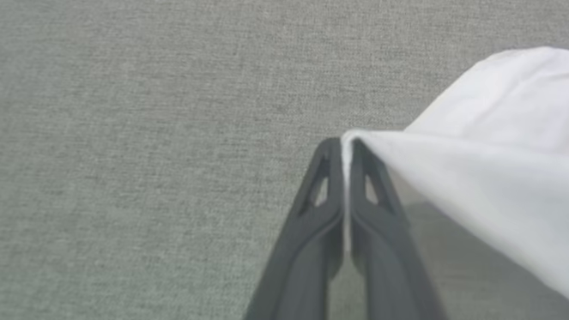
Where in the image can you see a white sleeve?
(546,202)

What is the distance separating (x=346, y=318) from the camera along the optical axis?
0.138 m

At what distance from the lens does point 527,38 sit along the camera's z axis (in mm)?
174

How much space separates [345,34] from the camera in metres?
0.189

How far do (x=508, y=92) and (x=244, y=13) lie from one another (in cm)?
12.8

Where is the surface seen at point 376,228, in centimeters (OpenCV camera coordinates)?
(1.7, 1.2, 7.5)

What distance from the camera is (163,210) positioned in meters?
0.162

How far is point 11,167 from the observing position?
18.1cm

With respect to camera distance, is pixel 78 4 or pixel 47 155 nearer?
pixel 47 155

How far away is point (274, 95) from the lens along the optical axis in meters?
0.177

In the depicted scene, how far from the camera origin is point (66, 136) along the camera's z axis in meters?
0.184

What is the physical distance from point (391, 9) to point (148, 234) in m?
0.143

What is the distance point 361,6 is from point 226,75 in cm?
7.3

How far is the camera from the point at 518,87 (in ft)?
0.476

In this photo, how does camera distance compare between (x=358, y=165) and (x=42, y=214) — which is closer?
(x=358, y=165)

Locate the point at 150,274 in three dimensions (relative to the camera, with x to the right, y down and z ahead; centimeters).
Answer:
(-4.3, 3.8, 15.3)

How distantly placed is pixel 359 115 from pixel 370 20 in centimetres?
5.5

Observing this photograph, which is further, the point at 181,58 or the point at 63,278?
the point at 181,58
